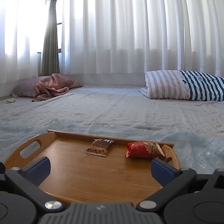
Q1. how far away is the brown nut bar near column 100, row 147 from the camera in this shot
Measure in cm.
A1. Approximately 40.1 cm.

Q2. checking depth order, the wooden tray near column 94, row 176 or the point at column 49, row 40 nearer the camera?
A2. The wooden tray near column 94, row 176 sits closer.

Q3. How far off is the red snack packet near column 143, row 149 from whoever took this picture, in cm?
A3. I'd estimate 35.7 cm.

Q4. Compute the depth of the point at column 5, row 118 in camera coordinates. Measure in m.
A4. Depth: 0.667 m.

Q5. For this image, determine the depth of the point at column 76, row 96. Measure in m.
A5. The camera is 1.213 m from the point at column 76, row 96.

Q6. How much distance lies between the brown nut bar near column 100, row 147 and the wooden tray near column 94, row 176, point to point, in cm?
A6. I get 10.3 cm.

